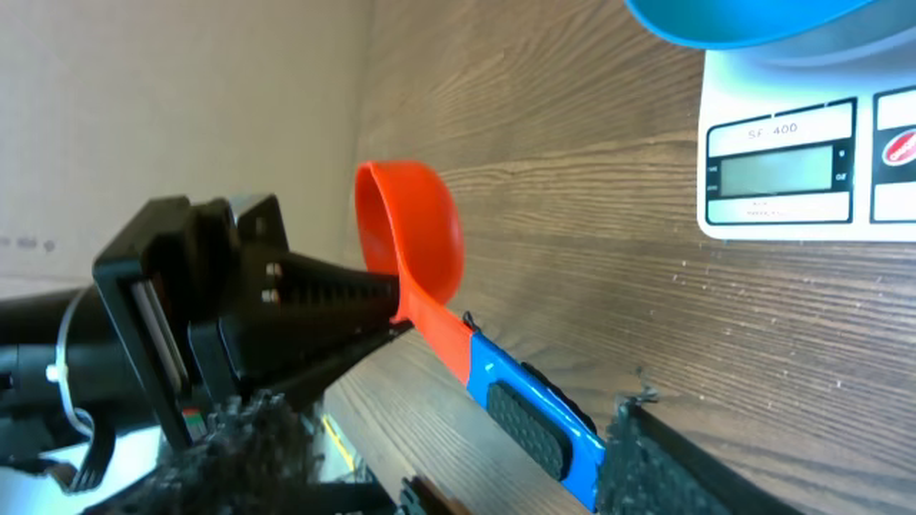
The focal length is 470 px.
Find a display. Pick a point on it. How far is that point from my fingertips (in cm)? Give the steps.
Where the fingertips would meet: at (453, 426), depth ≈ 9.5 cm
Display: at (793, 170), depth ≈ 22.5 cm
Forward = object depth - fingertip depth = 22.5 - 9.5 = 13.0 cm
Right of the fingertips ≈ 16.6 cm
Down from the fingertips ≈ -7.6 cm
Total distance = √(forward² + right² + down²) = √(13.0² + 16.6² + (-7.6)²) = 22.4 cm
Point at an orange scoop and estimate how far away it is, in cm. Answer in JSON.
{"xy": [411, 238], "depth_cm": 16.1}
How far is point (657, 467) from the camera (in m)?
0.074
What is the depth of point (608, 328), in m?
0.333
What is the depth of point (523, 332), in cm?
41.4
